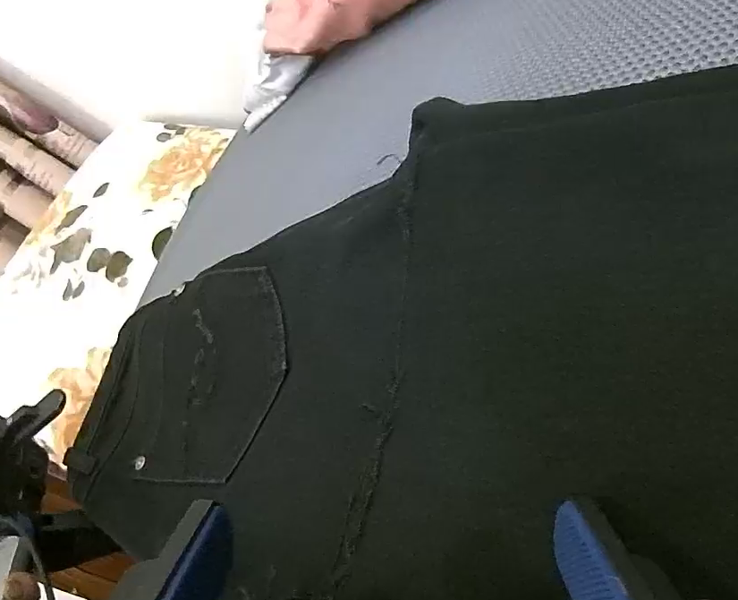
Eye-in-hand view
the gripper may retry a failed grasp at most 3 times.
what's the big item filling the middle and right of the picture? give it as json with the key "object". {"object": "black pants"}
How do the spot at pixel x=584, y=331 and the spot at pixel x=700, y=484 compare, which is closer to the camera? the spot at pixel x=700, y=484
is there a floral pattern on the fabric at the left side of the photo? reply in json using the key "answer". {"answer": "yes"}
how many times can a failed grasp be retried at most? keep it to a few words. 3 times at most
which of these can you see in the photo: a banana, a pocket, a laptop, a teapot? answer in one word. pocket
